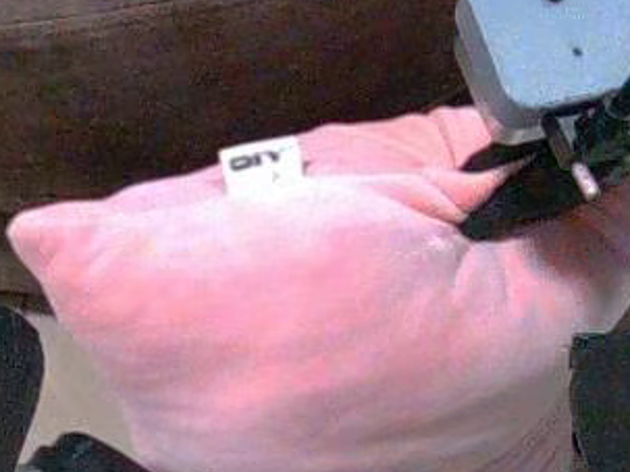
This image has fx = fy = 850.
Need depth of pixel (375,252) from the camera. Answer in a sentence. Pixel (375,252) lies at roughly 32.5 centimeters from the camera.
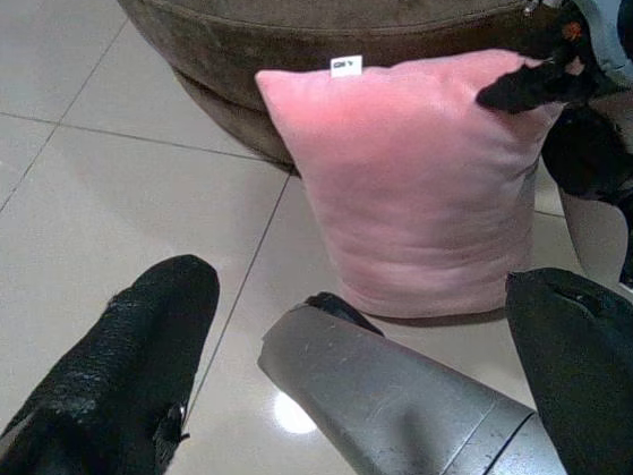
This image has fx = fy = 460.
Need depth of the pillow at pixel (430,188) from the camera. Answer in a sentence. The pillow at pixel (430,188) lies at roughly 43.8 centimeters from the camera.
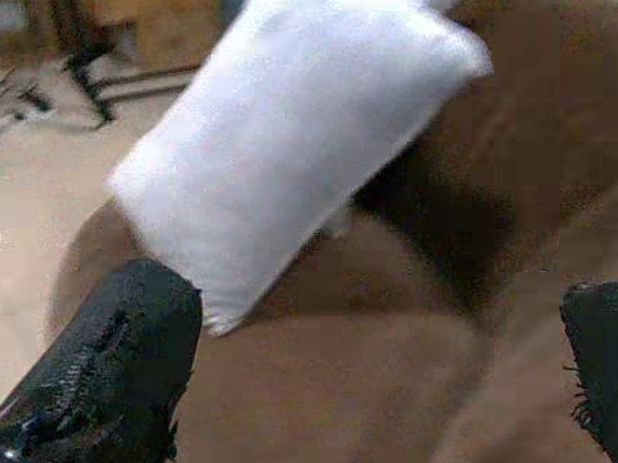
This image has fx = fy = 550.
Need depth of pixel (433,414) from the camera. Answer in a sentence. Pixel (433,414) lies at roughly 58.2 centimeters from the camera.
